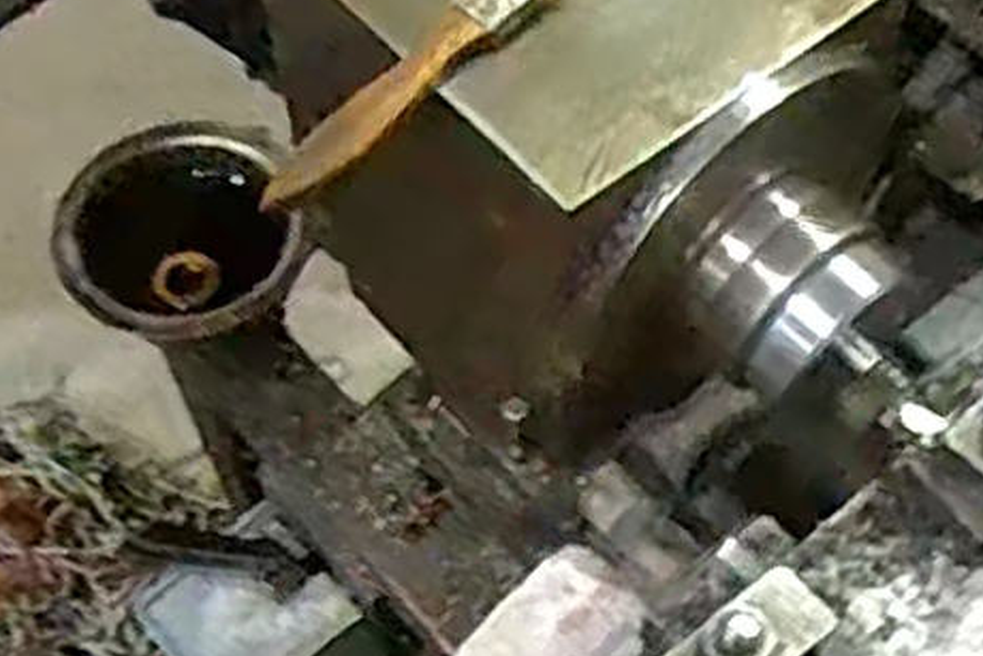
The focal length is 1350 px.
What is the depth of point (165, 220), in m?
0.694
